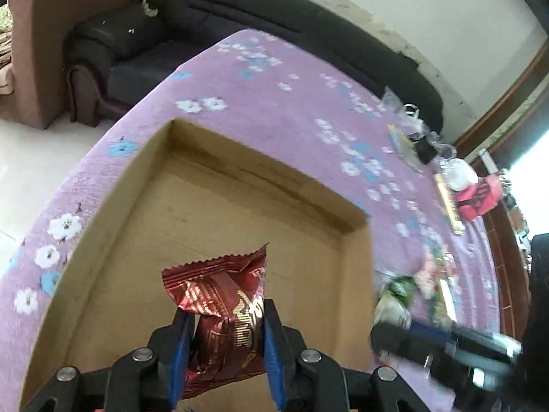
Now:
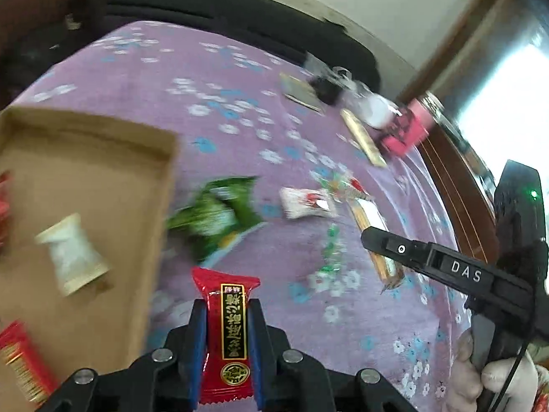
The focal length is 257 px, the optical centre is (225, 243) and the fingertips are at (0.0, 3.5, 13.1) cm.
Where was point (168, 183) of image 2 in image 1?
[353, 259]
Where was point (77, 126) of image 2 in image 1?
[261, 170]
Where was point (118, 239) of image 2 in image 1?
[307, 319]
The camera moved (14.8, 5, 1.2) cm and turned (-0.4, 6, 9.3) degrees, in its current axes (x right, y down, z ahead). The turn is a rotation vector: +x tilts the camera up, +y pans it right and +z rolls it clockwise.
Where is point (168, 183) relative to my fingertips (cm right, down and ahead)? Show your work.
In image 1: (353, 259)
Lens distortion: too large to triangulate
Estimated depth: about 20.4 cm
Right of the camera: about -4.6 cm
Down from the camera: about -5.0 cm
Offset = (right, down, depth) - fingertips = (-4.6, -5.0, 20.4) - (0.0, 3.5, 13.1) = (-4.6, -8.5, 7.3) cm
Would closing now pinch that exact spot? no
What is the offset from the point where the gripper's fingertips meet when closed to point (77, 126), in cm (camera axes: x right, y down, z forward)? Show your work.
In image 1: (261, 170)
Lens distortion: too large to triangulate
Estimated depth: about 20.1 cm
Right of the camera: about -14.4 cm
Down from the camera: about -11.5 cm
Offset = (right, down, depth) - fingertips = (-14.4, -11.5, 20.1) - (0.0, 3.5, 13.1) = (-14.4, -15.0, 7.0) cm
Would closing now pinch that exact spot? no
